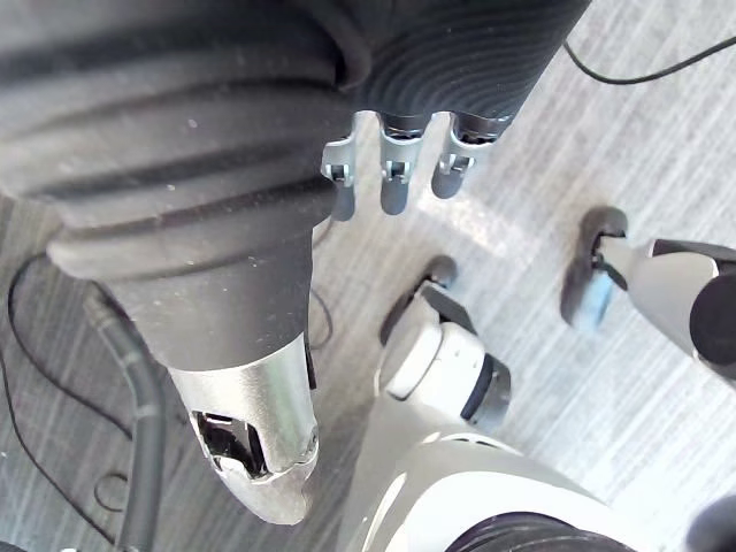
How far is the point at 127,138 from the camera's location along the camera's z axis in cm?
3.3

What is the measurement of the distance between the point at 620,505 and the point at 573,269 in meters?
0.454

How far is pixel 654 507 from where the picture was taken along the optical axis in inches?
24.92

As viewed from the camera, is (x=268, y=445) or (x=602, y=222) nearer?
(x=268, y=445)

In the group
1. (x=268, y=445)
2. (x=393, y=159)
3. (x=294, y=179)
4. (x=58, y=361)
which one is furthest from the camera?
(x=58, y=361)

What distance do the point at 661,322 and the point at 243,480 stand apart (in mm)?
423

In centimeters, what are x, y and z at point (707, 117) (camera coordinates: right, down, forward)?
(53.1, -26.1, 52.0)

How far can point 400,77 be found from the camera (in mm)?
69

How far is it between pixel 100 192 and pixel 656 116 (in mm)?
733

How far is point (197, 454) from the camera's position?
729 millimetres

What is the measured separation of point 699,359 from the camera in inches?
11.75

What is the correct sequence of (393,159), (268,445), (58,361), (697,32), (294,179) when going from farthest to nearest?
1. (58,361)
2. (697,32)
3. (393,159)
4. (268,445)
5. (294,179)

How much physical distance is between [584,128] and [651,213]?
0.171m

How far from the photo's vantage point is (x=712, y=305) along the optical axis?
0.924ft

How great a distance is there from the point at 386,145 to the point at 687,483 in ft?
2.811

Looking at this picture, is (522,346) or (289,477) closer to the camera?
(289,477)

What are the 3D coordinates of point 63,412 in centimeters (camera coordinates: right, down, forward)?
(-64.5, 26.9, 76.3)

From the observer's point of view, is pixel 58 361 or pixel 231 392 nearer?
pixel 231 392

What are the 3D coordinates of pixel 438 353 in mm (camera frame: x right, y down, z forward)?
(69, 55, 298)

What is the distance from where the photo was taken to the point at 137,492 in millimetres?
546

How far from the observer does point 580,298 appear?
0.584 metres

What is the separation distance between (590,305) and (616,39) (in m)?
0.407

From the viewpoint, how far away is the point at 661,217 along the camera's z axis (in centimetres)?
54.9
